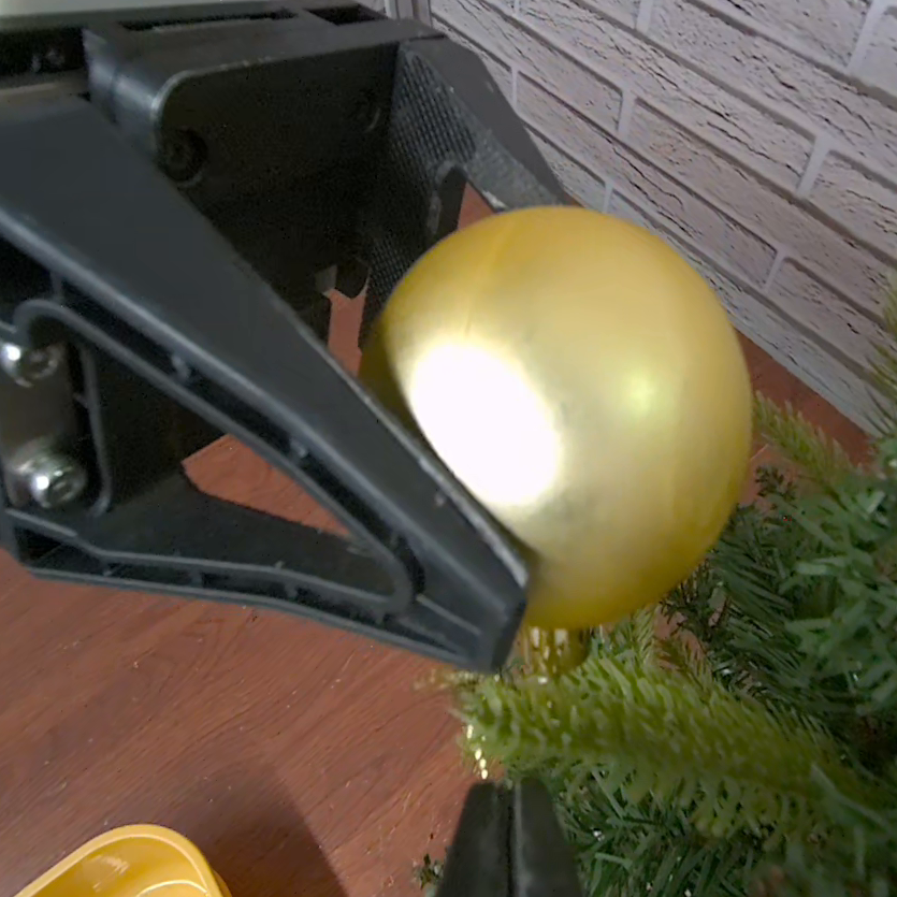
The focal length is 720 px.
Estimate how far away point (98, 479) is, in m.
0.111
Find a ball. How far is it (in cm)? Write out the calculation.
Pixel: (550, 350)
Edges: (466, 228), (693, 567)
Apparent span = √((693 - 466)² + (567 - 228)²) = 408 px
Physical span ≈ 5.4 cm
Depth = focal length × physical span / apparent span = 720 × 5.4 / 408 = 9.5 cm
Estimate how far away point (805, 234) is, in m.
0.536
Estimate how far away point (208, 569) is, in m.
0.105
